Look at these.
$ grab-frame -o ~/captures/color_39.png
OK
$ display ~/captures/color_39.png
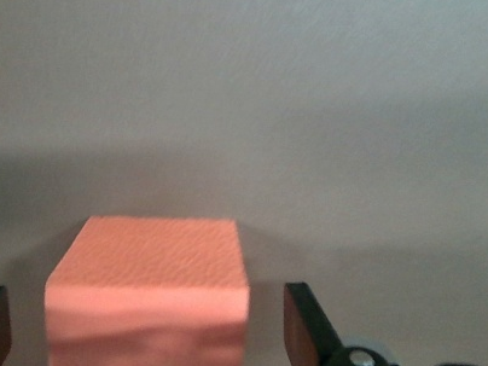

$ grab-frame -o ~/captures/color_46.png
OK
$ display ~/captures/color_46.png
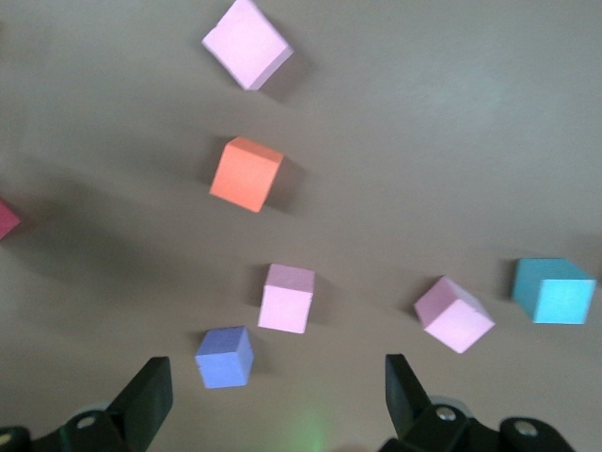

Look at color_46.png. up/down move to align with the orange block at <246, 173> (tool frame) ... 0.091 meters up.
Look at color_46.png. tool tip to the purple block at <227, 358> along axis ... 0.310 meters.
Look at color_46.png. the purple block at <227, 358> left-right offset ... 0.089 meters to the left.
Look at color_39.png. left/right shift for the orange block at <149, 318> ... 0.002 meters to the right.
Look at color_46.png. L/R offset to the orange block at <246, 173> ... 0.049 meters to the left.
